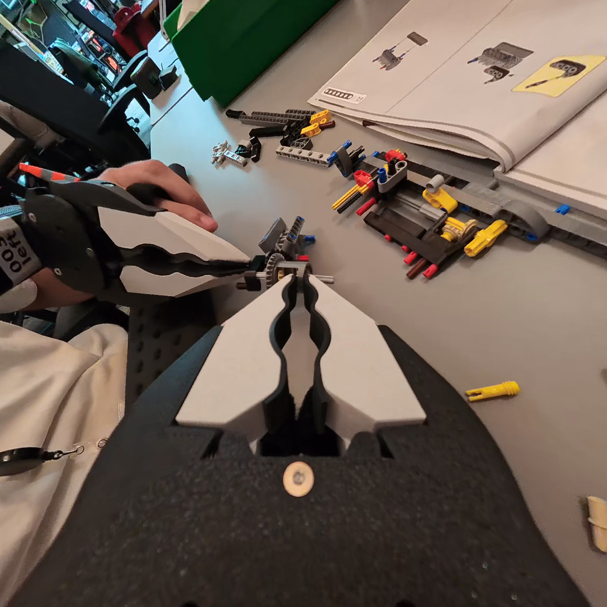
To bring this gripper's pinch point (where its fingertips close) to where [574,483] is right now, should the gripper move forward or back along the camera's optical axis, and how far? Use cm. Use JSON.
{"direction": "back", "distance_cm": 5.3}

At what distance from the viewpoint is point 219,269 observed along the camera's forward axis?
0.572 feet

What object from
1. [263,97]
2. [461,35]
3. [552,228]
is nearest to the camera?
[552,228]

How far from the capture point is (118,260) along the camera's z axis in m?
0.194

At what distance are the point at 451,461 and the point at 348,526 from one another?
0.028 metres

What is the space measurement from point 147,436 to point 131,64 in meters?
1.783

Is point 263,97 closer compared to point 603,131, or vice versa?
point 603,131

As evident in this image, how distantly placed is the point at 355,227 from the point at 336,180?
62 mm

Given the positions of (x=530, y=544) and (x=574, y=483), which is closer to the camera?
(x=530, y=544)

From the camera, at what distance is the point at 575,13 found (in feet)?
0.567

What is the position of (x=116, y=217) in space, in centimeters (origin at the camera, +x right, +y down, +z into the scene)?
(-12.2, -5.6, 16.6)

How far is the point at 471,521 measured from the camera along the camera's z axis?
0.144 feet

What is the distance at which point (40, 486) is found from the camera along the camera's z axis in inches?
7.86

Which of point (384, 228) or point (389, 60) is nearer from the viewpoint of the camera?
point (384, 228)

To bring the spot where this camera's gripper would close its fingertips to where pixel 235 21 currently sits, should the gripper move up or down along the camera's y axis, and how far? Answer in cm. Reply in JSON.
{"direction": "up", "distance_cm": 38.4}

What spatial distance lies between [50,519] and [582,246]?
0.395 metres

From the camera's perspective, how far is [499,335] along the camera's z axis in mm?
131

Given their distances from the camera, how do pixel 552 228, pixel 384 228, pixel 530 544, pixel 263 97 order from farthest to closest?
1. pixel 263 97
2. pixel 384 228
3. pixel 552 228
4. pixel 530 544

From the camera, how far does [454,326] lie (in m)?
0.142

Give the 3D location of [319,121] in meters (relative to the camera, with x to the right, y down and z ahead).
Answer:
(0.017, -0.201, 0.281)

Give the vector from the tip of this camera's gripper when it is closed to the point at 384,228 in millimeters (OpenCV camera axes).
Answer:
(59, -38, 28)

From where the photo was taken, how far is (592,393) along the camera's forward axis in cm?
10.7

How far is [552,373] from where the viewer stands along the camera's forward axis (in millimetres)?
116

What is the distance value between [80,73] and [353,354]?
4695mm

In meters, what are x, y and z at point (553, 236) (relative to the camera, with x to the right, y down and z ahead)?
(0.132, -0.036, 0.135)

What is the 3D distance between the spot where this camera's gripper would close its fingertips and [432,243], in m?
0.084

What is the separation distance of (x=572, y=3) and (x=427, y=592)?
1.097ft
